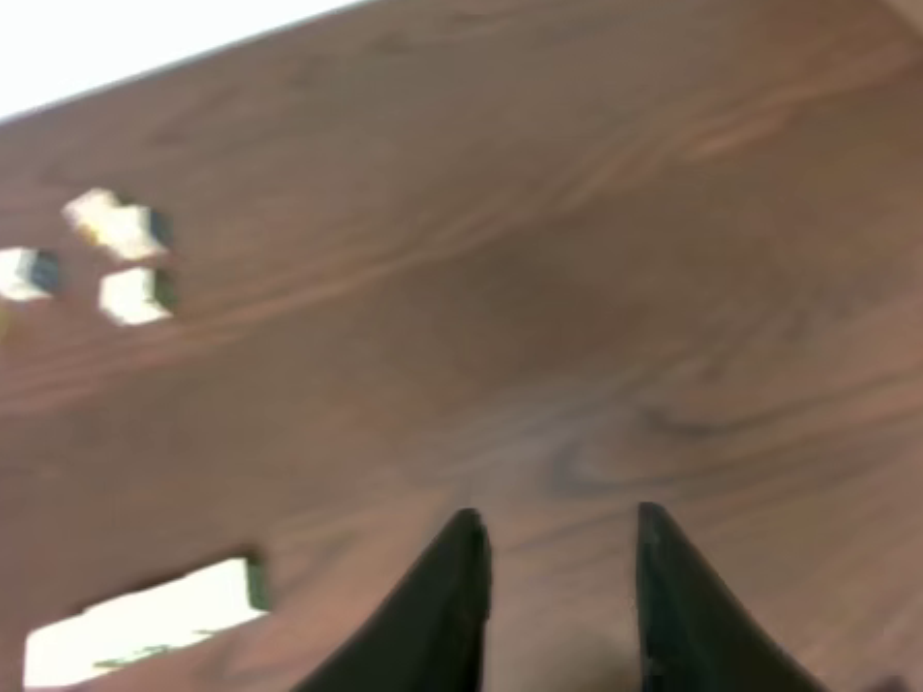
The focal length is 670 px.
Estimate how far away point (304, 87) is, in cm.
63.6
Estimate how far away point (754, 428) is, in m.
0.441
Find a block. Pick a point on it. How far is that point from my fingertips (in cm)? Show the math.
Where the fingertips would meet: pixel (545, 563), depth ~ 9.5 cm
Block: pixel (19, 269), depth ~ 51.3 cm
Ahead = object depth - fingertip depth = 51.3 - 9.5 = 41.8 cm
Right of the fingertips ~ -40.8 cm
Down from the fingertips ~ -7.1 cm
Distance = sqrt(ahead**2 + right**2 + down**2) = sqrt(41.8**2 + (-40.8)**2 + (-7.1)**2) = 58.8 cm
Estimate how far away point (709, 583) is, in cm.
7.0
